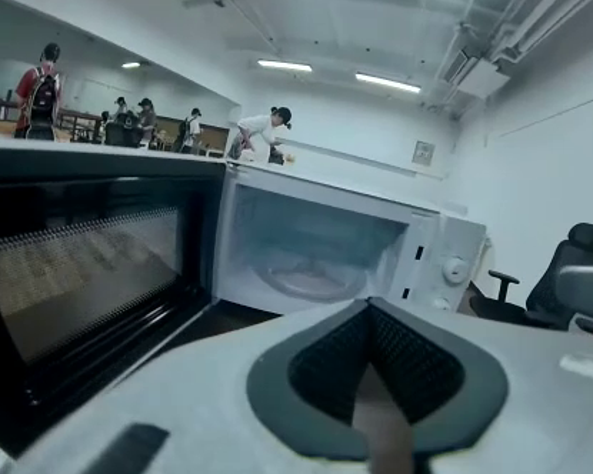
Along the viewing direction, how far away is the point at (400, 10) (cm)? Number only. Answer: 167.8
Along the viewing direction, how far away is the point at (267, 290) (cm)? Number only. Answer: 40.0
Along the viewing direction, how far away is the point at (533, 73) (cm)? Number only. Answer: 109.7
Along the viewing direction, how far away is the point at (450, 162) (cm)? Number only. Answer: 392.1
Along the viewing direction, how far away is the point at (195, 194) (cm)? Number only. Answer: 29.1
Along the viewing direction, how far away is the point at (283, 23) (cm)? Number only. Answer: 293.1
